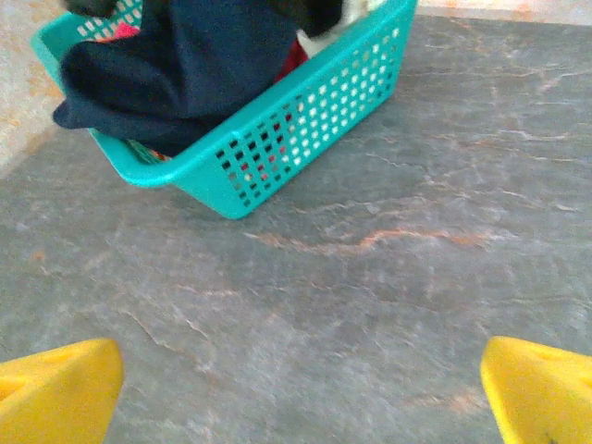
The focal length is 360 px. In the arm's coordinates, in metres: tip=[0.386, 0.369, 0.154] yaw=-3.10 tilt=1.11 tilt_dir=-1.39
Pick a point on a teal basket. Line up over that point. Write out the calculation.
Teal basket: at (245, 159)
Where the gripper would land: (368, 422)
Error right in the picture ≈ -0.056 m
Error up in the picture ≈ 0.147 m
Picture right, in the arm's axes = (cos(yaw), sin(yaw)) = (cos(-3.10), sin(-3.10)) = (-0.999, -0.042)
Picture up, in the arm's axes = (-sin(yaw), cos(yaw)) = (0.042, -0.999)
Move = error right * picture right + error up * picture up = -0.056 * (-0.999, -0.042) + 0.147 * (0.042, -0.999) = (0.062, -0.145) m
Target = tip + move = (0.386, 0.369) + (0.062, -0.145) = (0.448, 0.224) m
Distance to move = sqrt(0.062^2 + (-0.145)^2) = 0.158 m
Lined up already (within 0.02 m)? 0.158 >= 0.02, so no
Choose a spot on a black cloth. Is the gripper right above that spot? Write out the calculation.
Black cloth: at (159, 87)
Where the gripper would land: (368, 422)
Error right in the picture ≈ -0.089 m
Error up in the picture ≈ 0.163 m
Picture right, in the arm's axes = (cos(yaw), sin(yaw)) = (cos(-3.10), sin(-3.10)) = (-0.999, -0.042)
Picture up, in the arm's axes = (-sin(yaw), cos(yaw)) = (0.042, -0.999)
Move = error right * picture right + error up * picture up = -0.089 * (-0.999, -0.042) + 0.163 * (0.042, -0.999) = (0.096, -0.159) m
Target = tip + move = (0.386, 0.369) + (0.096, -0.159) = (0.482, 0.210) m
Distance to move = sqrt(0.096^2 + (-0.159)^2) = 0.186 m
Lined up (within 0.02 m)? 0.186 >= 0.02, so no
